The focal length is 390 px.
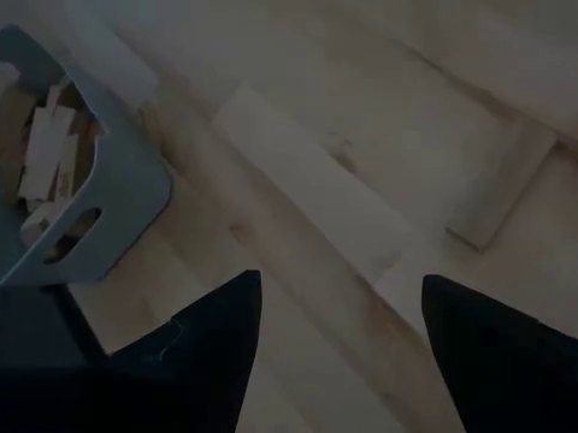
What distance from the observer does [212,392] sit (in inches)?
2.71

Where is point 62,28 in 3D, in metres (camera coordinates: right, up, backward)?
(-0.254, 0.211, -0.450)

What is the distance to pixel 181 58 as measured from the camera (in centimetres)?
36.1

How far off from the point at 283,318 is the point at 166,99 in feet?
0.734

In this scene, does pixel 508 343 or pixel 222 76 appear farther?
pixel 222 76

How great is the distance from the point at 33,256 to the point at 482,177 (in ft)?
0.972

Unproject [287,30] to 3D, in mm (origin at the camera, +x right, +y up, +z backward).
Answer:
(-1, 150, -316)

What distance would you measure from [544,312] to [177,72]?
0.339 metres

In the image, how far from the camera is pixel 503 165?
0.743 feet

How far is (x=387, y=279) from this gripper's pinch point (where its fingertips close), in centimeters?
14.5

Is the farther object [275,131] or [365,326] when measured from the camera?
[275,131]

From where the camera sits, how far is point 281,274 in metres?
0.277

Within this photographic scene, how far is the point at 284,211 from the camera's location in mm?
285

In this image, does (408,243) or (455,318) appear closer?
(455,318)

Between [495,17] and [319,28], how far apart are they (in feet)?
0.411

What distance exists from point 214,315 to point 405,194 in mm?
198

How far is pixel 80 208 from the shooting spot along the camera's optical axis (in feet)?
0.877

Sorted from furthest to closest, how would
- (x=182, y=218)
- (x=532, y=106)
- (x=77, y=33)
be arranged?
(x=77, y=33) → (x=182, y=218) → (x=532, y=106)

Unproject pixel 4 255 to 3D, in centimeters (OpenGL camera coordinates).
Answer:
(-22.0, -3.0, -31.1)

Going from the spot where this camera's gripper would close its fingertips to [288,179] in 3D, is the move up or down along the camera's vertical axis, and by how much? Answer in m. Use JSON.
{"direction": "up", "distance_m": 0.046}

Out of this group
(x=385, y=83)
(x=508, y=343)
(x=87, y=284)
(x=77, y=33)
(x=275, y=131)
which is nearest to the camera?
(x=508, y=343)

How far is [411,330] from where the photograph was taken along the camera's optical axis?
23.3cm

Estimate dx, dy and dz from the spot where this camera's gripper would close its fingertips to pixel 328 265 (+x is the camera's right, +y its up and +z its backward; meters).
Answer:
(0.010, -0.014, -0.155)

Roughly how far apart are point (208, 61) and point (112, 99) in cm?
11.2

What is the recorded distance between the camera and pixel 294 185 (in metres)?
0.286

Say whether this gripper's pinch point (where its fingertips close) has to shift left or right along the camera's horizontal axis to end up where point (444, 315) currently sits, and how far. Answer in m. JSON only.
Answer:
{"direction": "right", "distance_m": 0.020}

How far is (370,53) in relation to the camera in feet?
0.920
